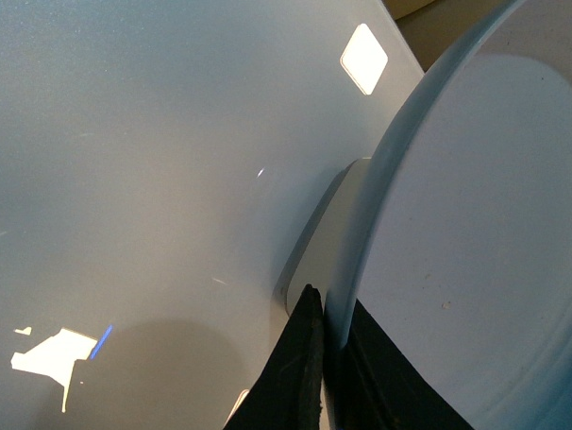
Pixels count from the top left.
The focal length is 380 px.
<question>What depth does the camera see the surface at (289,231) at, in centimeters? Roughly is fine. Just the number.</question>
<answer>48</answer>
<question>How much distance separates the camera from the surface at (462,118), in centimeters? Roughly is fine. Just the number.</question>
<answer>12</answer>
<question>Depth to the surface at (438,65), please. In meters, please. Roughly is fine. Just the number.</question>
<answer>0.09</answer>
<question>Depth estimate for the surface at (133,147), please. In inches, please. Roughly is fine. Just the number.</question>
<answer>14</answer>
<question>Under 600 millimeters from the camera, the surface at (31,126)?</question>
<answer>yes</answer>
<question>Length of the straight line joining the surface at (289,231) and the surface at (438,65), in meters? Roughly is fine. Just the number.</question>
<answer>0.39</answer>
